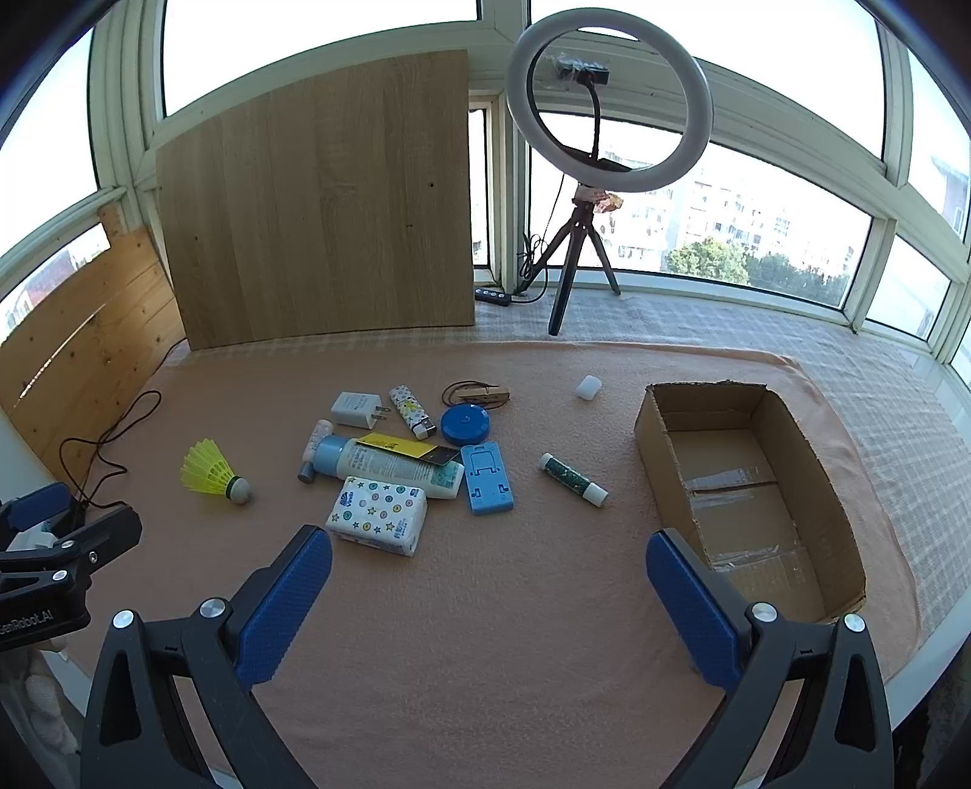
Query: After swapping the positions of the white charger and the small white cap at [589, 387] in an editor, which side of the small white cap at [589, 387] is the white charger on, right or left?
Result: Right.
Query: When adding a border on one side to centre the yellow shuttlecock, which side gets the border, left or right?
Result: Left.
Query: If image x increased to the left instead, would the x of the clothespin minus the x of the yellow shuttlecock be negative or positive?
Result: Negative.
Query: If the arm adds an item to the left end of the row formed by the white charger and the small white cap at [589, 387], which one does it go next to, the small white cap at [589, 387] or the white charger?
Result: The white charger.
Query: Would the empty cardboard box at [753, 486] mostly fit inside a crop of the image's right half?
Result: Yes.
